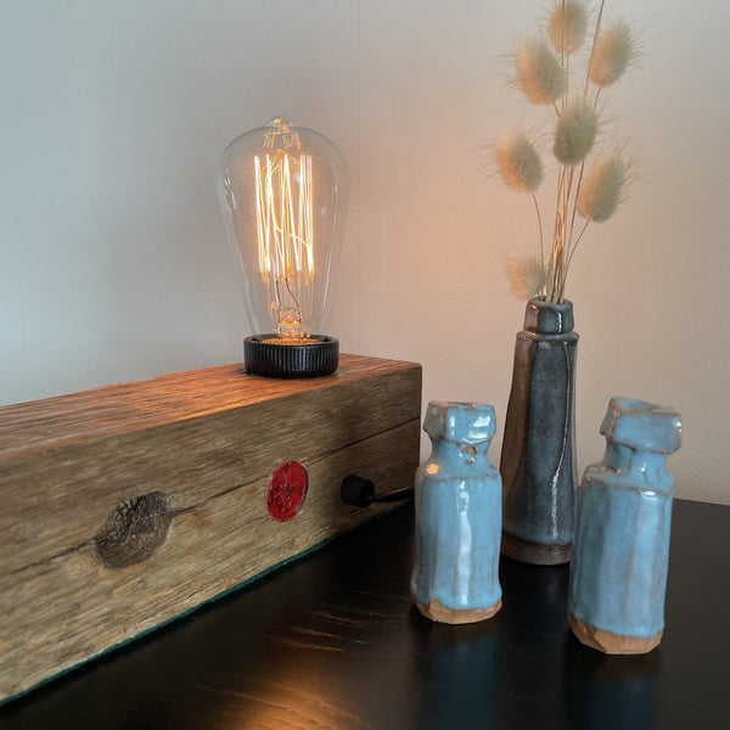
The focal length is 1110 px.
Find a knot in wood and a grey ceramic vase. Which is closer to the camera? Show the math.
Knot in wood: at (134, 531), depth ≈ 54.9 cm
Grey ceramic vase: at (542, 439), depth ≈ 63.0 cm
Comparison: 54.9 < 63.0
Closer: knot in wood
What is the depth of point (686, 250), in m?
0.753
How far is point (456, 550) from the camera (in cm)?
56.0
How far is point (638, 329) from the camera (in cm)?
78.0
